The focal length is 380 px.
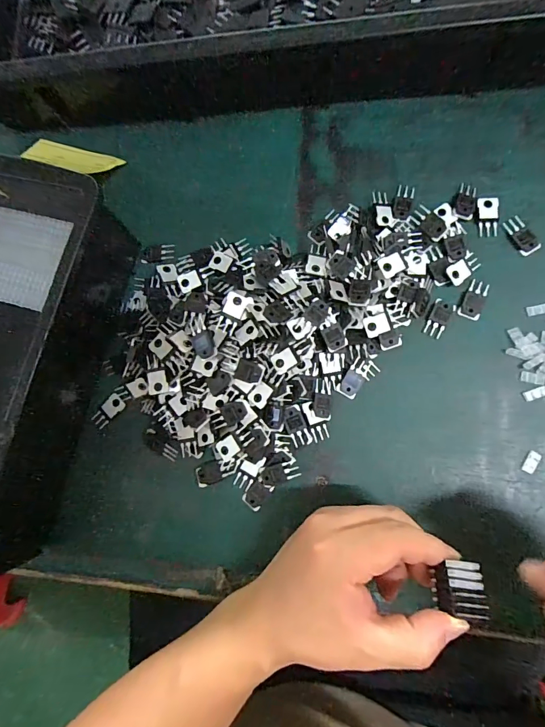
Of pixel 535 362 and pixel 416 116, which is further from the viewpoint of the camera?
pixel 416 116

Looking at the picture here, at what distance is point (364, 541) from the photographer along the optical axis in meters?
0.216

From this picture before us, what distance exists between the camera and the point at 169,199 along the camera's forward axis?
0.352m

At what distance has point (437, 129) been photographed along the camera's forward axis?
328 mm

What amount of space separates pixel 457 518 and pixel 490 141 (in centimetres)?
30.5

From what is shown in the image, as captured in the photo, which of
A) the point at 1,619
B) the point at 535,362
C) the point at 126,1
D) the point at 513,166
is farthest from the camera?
the point at 1,619

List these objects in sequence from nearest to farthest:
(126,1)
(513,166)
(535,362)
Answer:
1. (535,362)
2. (513,166)
3. (126,1)

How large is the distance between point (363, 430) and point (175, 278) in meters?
0.196

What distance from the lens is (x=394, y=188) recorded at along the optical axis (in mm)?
320

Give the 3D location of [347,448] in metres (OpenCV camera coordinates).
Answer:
(0.058, 0.066, 0.297)

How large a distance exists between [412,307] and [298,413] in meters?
0.120

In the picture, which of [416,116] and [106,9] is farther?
[106,9]

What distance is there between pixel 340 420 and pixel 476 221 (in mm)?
192

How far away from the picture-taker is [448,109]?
330mm

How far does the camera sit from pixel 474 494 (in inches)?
11.10

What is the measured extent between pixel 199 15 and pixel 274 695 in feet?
2.008

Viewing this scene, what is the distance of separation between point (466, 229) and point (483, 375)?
0.116m

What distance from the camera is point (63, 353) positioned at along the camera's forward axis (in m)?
0.310

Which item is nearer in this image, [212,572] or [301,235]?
[212,572]

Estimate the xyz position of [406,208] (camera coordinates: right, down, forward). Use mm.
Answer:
(109, -127, 314)

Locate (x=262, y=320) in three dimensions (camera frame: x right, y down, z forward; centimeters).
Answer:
(-0.7, -3.1, 27.6)

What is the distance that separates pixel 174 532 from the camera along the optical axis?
0.304 meters

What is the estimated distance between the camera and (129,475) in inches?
12.56
